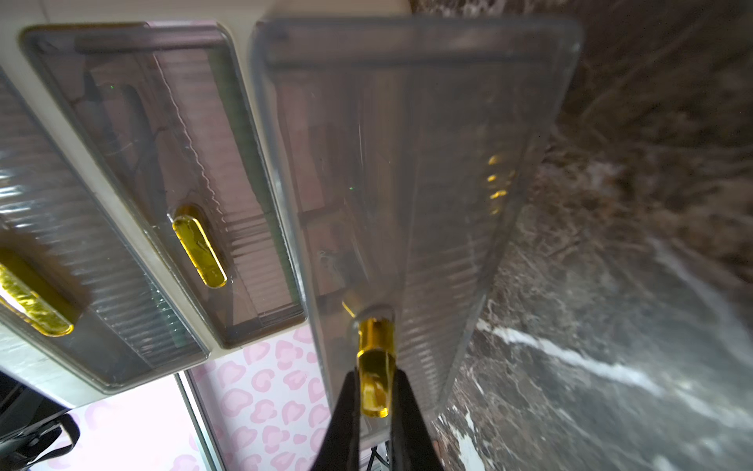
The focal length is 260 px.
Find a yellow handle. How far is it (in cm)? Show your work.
Location: (186, 221)
Edges: (181, 207), (215, 288)
Apparent size = √((215 − 181)² + (288 − 207)²) = 88 px
Real size ≈ 4.9 cm
Depth = focal length × real size ÷ apparent size = 260 × 4.9 ÷ 88 = 14.5 cm
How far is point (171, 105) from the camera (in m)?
0.113
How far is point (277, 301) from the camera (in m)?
0.203
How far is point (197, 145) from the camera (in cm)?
12.5
